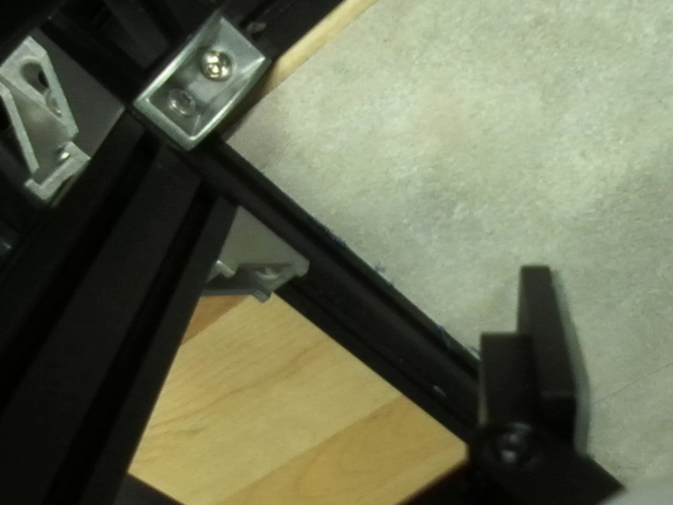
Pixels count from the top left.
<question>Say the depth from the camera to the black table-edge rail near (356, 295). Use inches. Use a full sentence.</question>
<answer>The black table-edge rail near (356, 295) lies at roughly 10.6 inches from the camera.</answer>
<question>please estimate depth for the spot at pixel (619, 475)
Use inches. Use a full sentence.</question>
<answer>The distance from the camera to the spot at pixel (619, 475) is 13.1 inches.</answer>
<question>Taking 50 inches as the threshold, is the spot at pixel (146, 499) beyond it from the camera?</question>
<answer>No.</answer>
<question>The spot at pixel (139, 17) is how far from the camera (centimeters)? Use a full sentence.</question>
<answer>Seen from the camera, the spot at pixel (139, 17) lies at a depth of 36.1 centimeters.</answer>
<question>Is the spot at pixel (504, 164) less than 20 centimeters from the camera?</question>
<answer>No.</answer>
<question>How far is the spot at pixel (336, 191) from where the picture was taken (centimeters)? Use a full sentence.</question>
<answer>The z-distance from the camera to the spot at pixel (336, 191) is 26.4 centimeters.</answer>
